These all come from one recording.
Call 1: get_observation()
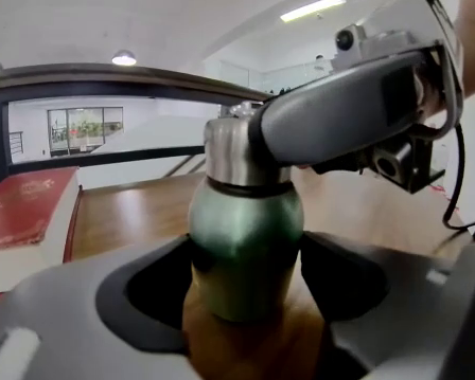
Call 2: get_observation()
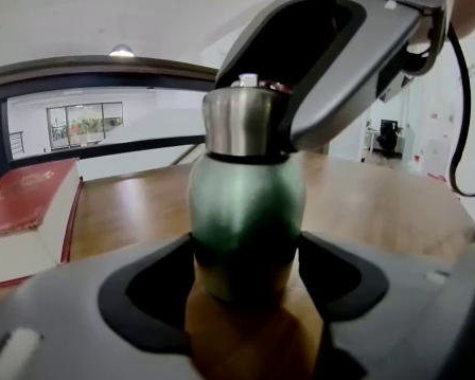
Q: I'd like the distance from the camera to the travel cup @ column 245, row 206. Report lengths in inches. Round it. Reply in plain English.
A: The camera is separated from the travel cup @ column 245, row 206 by 3in.
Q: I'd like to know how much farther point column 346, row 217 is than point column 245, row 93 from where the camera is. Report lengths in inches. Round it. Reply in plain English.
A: The difference in camera distance, point column 346, row 217 minus point column 245, row 93, is 5in.
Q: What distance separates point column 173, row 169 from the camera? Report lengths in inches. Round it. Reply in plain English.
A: Looking through the camera, point column 173, row 169 is about 14in away.
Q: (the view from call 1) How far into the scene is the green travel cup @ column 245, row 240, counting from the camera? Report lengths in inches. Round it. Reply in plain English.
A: The photo places the green travel cup @ column 245, row 240 at a depth of 3in.
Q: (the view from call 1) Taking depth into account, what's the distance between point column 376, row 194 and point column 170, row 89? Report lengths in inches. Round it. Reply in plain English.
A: Between point column 376, row 194 and point column 170, row 89, the distance is 23in.
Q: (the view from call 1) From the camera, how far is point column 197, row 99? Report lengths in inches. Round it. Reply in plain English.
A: The camera is separated from point column 197, row 99 by 17in.
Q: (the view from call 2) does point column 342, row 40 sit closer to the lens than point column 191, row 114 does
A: Yes
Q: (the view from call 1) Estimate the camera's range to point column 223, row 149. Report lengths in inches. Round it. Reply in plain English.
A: In camera coordinates, point column 223, row 149 has a depth of 3in.
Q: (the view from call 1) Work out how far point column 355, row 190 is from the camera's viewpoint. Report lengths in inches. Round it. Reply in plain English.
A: Judging by eye, point column 355, row 190 is 13in from the camera.
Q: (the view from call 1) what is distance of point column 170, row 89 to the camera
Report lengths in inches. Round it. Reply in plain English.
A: In camera coordinates, point column 170, row 89 has a depth of 14in.
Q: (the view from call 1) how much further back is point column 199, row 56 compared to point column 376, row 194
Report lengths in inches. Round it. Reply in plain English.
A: The range offset of point column 199, row 56 beyond point column 376, row 194 is 76in.
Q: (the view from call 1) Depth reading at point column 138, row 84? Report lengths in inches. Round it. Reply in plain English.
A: From the lens, point column 138, row 84 is about 12in away.
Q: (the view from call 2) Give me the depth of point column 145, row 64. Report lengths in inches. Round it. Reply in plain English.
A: Measured from the camera, point column 145, row 64 is 11in away.
